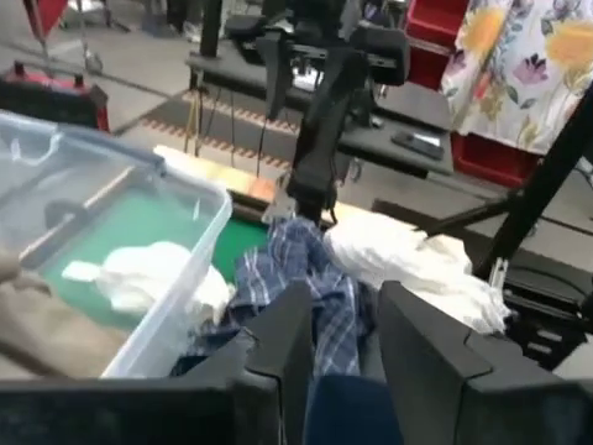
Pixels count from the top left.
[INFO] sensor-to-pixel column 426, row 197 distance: 281 cm
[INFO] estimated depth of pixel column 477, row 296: 69 cm
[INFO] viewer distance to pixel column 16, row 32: 282 cm
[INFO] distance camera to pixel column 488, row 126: 251 cm
